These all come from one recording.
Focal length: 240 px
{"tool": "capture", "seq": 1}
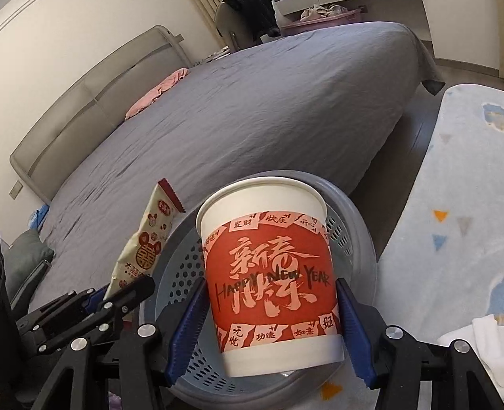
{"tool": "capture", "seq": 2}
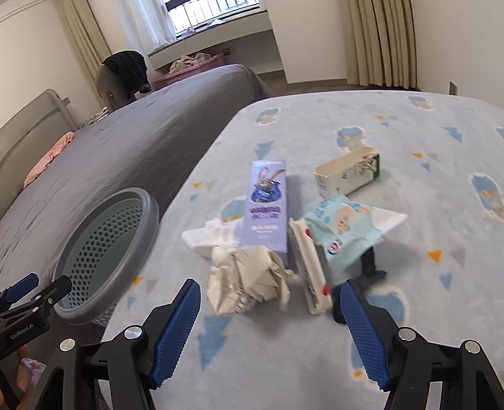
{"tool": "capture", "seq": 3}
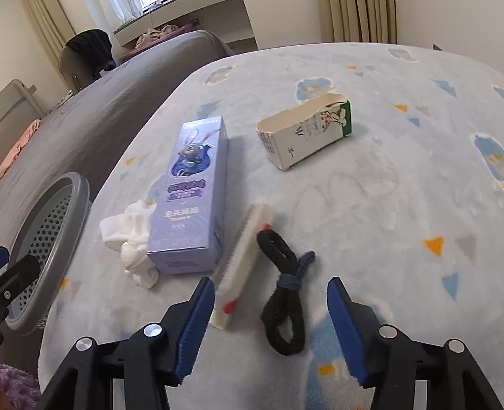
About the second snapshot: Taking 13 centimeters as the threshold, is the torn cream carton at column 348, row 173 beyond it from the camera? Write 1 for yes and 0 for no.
1
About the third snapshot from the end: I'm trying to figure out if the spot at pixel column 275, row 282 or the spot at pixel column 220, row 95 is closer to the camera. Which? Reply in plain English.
I'd say the spot at pixel column 275, row 282.
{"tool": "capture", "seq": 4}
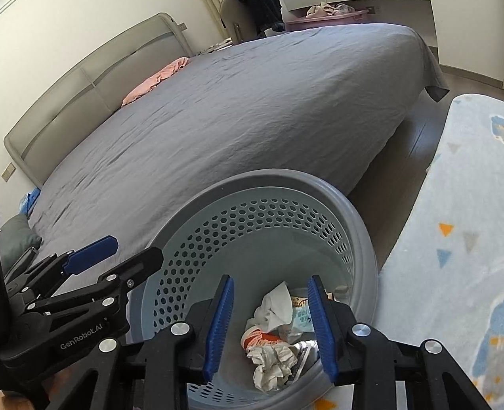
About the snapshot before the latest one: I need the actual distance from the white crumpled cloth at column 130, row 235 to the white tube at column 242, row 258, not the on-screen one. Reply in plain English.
Around 9 centimeters, point to point.
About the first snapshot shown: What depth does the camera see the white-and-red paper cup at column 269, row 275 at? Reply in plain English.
I'd say 9 centimeters.
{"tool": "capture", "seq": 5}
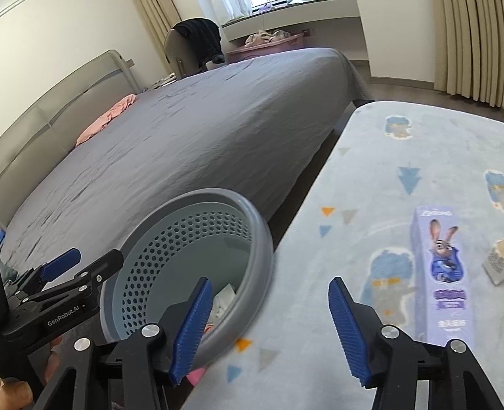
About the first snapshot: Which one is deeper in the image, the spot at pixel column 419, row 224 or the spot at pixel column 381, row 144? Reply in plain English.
The spot at pixel column 381, row 144 lies farther out.
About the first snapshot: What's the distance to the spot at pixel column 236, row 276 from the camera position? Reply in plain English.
Approximately 9 centimeters.
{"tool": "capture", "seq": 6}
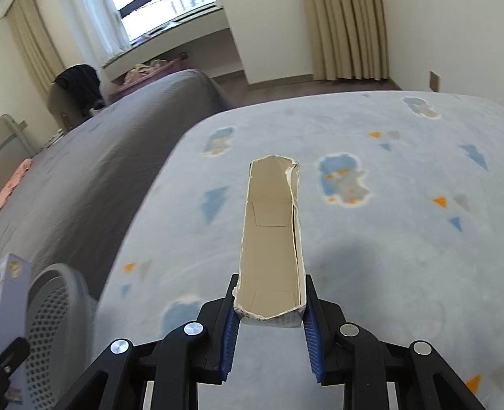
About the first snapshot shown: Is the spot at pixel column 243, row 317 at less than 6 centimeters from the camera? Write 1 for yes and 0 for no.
0
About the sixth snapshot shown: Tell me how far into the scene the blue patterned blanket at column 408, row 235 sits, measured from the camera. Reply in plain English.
Approximately 18 centimeters.
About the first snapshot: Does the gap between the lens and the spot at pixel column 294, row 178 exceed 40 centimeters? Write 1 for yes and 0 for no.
0
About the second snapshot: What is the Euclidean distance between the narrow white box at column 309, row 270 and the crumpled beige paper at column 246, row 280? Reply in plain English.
Looks like 6 centimeters.
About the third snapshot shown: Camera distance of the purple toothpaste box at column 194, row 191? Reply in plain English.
Estimated at 17 centimeters.
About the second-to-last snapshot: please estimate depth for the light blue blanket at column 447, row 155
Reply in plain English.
28 centimeters or so.
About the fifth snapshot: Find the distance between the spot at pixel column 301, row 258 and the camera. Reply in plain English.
The depth is 25 centimeters.
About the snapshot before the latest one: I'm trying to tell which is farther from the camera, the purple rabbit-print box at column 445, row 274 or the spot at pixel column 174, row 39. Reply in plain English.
That's the spot at pixel column 174, row 39.
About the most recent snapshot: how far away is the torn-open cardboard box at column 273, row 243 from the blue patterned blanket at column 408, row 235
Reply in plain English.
Somewhere around 15 centimeters.
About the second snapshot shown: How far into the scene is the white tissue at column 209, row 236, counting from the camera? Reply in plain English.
26 centimeters, roughly.
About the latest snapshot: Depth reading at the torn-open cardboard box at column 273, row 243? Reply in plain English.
I'd estimate 11 centimeters.
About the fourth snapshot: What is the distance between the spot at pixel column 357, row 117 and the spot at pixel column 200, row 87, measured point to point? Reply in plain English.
About 54 centimeters apart.
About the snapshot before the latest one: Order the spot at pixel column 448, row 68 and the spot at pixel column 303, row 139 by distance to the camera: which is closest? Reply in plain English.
The spot at pixel column 303, row 139, by the look of it.
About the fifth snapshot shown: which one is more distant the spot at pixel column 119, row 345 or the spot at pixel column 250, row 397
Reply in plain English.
The spot at pixel column 250, row 397, I'd say.
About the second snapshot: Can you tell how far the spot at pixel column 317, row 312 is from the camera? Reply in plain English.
The depth is 19 centimeters.
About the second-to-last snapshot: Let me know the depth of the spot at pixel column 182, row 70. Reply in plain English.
Close to 176 centimeters.
